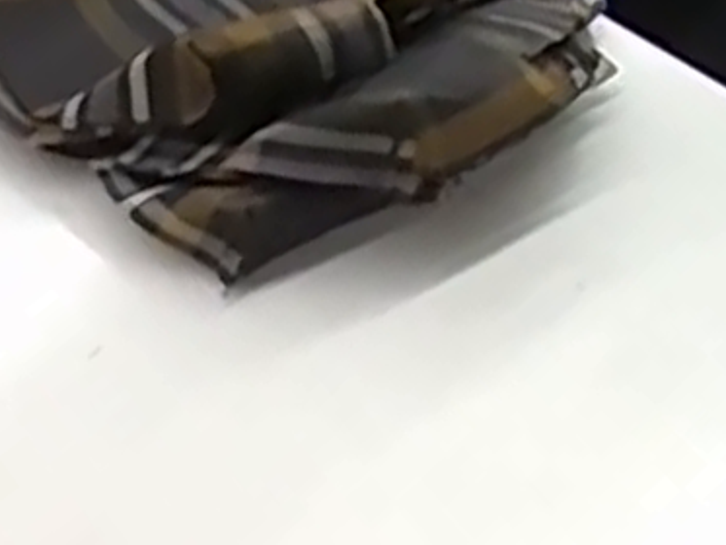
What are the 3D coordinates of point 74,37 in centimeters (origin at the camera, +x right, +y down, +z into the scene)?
(-11.2, -9.1, 50.5)

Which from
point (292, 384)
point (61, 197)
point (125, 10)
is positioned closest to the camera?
point (292, 384)

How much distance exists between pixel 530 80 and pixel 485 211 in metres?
0.051

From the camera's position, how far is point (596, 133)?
0.525m

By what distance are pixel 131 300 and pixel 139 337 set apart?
0.052ft

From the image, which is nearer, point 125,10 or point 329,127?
point 329,127

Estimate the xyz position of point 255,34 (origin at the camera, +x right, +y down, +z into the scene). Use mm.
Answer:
(-36, -80, 439)

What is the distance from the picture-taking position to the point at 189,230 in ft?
1.426

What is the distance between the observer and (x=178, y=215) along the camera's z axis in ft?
1.427

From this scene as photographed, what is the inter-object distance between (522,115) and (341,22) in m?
0.069

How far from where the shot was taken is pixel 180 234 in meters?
0.436

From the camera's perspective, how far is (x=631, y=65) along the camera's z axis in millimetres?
562

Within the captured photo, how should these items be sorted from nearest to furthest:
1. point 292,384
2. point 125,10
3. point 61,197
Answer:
point 292,384, point 61,197, point 125,10

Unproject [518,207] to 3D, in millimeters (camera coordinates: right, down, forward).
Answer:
(56, -24, 483)

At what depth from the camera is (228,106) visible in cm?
44.7

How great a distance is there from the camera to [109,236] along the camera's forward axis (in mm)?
446

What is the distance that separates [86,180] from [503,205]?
14.9cm

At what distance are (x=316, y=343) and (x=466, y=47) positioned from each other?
0.121m

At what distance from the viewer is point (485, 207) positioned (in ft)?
1.576

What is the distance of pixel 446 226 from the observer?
0.472 meters

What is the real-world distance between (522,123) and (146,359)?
15.0cm

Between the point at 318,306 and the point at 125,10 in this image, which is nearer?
the point at 318,306
